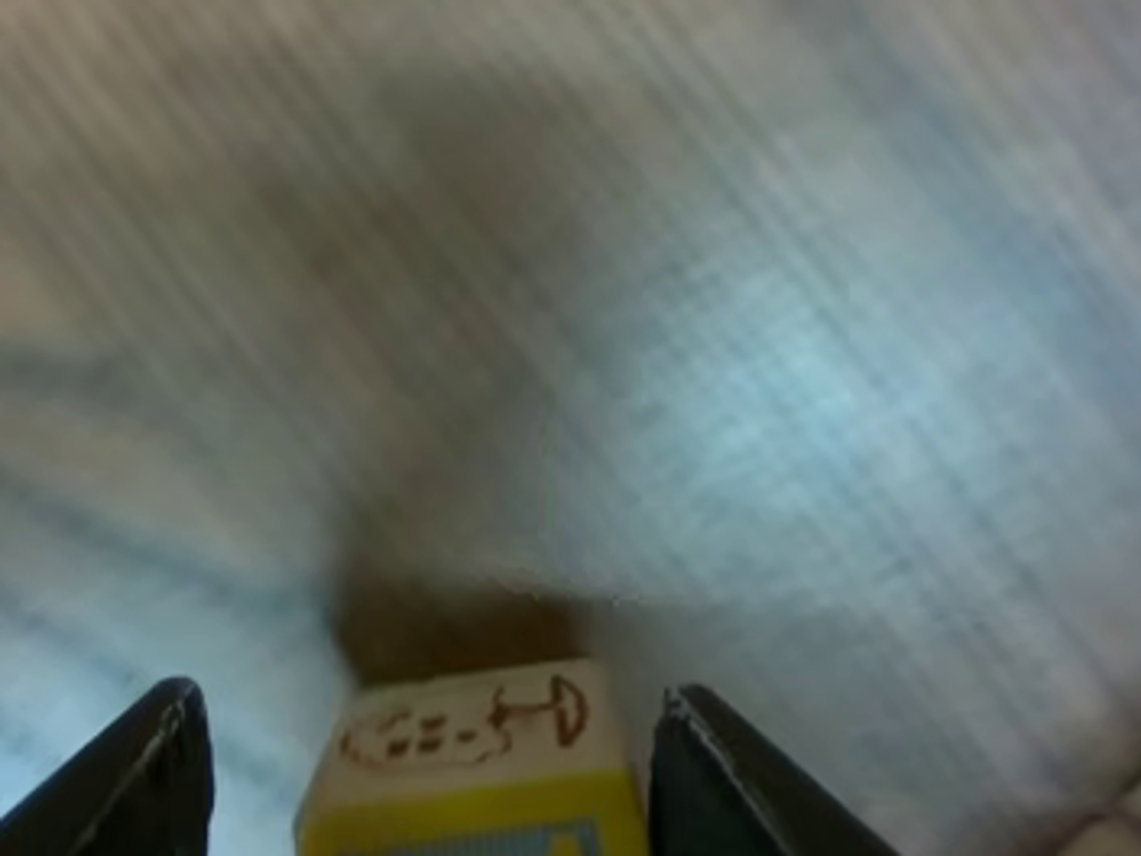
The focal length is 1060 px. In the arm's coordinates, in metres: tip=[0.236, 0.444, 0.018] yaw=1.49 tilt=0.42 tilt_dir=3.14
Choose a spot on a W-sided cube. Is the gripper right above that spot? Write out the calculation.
W-sided cube: pixel (474, 808)
Spot straight below the gripper: (422, 740)
Gap right in the image ≈ 0.004 m
Gap up in the image ≈ -0.003 m
Image right, in the arm's axes = (cos(yaw), sin(yaw)) = (cos(1.49), sin(1.49)) = (0.081, 0.997)
Image up, in the arm's axes = (-sin(yaw), cos(yaw)) = (-0.997, 0.081)
Move = gap right × image right + gap up × image up = 0.004 × (0.081, 0.997) + (-0.003) × (-0.997, 0.081) = (0.003, 0.004) m
New position = tip + move = (0.236, 0.444) + (0.003, 0.004) = (0.239, 0.448) m
Length of the move = √(0.003² + 0.004²) = 0.005 m
Lined up (within 0.02 m)? 0.005 < 0.02, so yes
